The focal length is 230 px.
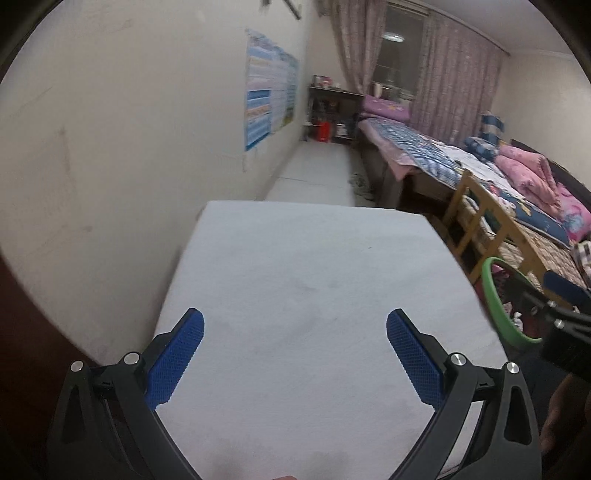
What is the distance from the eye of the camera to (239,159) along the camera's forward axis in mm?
905

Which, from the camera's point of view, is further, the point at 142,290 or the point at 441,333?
the point at 142,290

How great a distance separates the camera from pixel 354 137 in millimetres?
2630

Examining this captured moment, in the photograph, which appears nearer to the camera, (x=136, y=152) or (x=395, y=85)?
(x=136, y=152)

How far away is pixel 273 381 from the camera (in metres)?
0.221

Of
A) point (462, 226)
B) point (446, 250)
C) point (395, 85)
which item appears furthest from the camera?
point (395, 85)

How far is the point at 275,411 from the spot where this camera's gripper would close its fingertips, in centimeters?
15.2

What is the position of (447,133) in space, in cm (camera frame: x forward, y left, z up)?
(239.4, -216.3, 164.9)

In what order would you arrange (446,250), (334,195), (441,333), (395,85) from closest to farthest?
(441,333)
(446,250)
(334,195)
(395,85)

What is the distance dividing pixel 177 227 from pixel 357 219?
0.473 metres

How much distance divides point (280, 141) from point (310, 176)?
14.63 inches

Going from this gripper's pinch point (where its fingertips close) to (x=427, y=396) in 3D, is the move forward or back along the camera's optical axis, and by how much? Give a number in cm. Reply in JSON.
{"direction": "back", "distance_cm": 7.0}

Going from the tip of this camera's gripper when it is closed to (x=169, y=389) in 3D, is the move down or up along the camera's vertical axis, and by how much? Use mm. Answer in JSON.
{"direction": "down", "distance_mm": 19}

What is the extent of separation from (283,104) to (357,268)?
4.845 ft

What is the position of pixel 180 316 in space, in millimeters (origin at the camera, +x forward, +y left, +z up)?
(267, 155, -90)

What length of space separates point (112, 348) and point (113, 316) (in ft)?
0.249

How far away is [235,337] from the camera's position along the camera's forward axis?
258mm

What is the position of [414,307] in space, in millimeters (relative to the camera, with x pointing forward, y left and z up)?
(313, -185, -92)

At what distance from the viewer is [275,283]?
1.086ft

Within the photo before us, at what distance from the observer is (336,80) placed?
2.366 m

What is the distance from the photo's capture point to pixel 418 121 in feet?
7.983

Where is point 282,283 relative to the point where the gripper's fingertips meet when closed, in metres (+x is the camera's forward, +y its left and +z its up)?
(0.202, 0.020, -0.016)

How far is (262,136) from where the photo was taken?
1142 millimetres

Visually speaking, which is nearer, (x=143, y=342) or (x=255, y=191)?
(x=143, y=342)

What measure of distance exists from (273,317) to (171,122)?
50.1 cm

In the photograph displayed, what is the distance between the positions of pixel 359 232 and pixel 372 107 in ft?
8.098

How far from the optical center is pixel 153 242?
475 mm
